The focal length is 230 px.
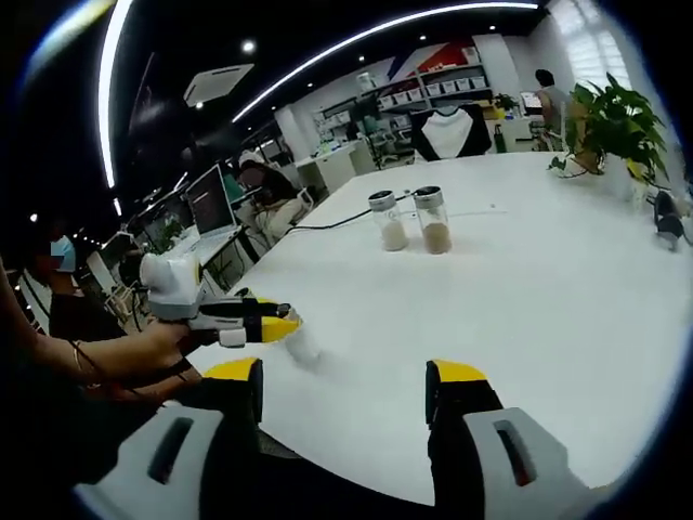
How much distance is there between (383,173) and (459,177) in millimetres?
467

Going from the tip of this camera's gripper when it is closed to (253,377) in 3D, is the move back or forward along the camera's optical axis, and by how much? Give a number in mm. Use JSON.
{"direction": "back", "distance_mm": 39}

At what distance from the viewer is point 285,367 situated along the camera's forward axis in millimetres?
330

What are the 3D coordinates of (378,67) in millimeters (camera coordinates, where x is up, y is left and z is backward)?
(4277, -775, -3720)

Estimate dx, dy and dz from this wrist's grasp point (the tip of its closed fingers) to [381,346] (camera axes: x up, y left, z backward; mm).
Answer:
(-68, -42, -176)

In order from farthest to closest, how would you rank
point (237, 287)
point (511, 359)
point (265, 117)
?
1. point (265, 117)
2. point (237, 287)
3. point (511, 359)

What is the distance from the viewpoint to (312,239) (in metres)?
0.711

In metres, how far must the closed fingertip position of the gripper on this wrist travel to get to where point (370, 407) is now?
0.162

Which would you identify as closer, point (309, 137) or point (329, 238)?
point (329, 238)

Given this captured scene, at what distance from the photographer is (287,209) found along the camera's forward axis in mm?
2199

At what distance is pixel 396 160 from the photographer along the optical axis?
4.336 meters

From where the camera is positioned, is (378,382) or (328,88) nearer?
(378,382)

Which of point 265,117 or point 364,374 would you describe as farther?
point 265,117

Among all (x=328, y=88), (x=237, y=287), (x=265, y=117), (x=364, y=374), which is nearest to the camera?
(x=364, y=374)

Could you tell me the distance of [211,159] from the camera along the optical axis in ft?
5.398

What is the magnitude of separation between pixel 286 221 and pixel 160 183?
411.8 cm

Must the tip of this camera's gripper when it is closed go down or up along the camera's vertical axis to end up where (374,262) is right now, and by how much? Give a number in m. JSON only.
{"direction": "up", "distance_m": 0.048}

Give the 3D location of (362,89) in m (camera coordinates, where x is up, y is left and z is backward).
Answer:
(3.859, -0.419, -4.130)

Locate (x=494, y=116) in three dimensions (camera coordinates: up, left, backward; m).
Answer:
(1.693, -1.785, -1.866)

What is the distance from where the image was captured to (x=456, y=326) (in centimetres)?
27.8

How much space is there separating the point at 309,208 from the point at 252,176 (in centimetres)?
70.7

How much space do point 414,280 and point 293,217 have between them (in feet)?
6.660

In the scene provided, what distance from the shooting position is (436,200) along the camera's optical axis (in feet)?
1.210

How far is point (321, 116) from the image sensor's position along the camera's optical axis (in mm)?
4967

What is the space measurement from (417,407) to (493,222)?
0.417 meters

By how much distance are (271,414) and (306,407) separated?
59 mm

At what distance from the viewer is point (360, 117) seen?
3293 mm
